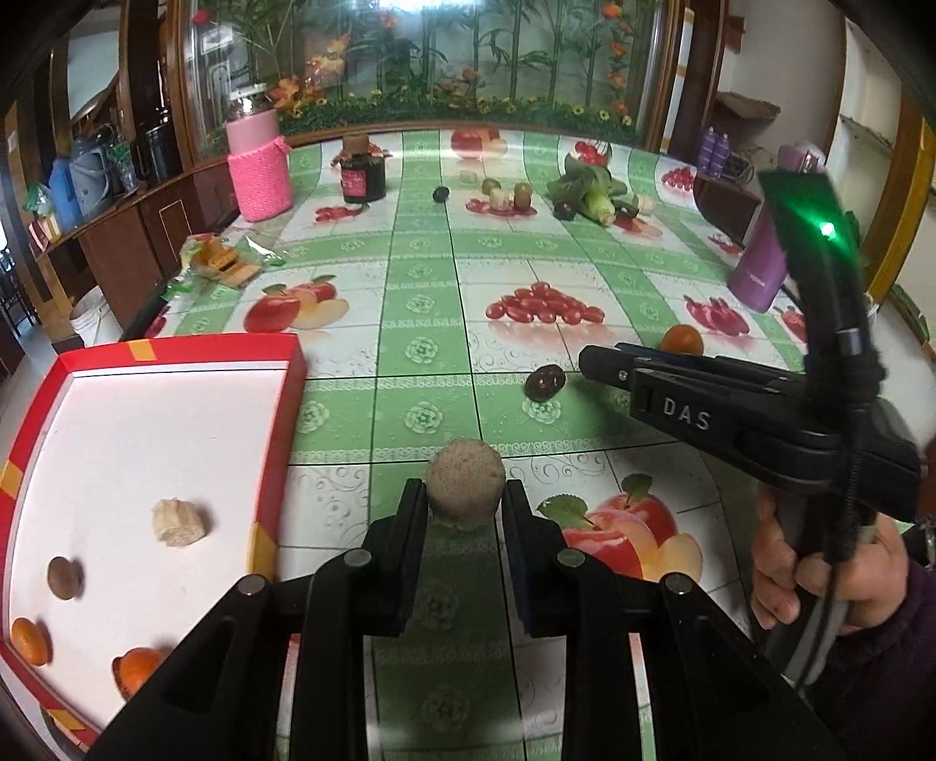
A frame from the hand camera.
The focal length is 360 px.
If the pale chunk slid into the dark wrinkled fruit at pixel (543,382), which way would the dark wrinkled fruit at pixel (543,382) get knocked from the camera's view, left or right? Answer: right
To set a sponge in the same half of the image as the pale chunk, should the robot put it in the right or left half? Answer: left
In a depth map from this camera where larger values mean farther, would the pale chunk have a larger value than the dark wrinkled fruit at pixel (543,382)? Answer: no
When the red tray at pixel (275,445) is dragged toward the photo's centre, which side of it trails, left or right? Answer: left
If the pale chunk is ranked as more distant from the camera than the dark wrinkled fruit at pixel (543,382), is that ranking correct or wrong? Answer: wrong
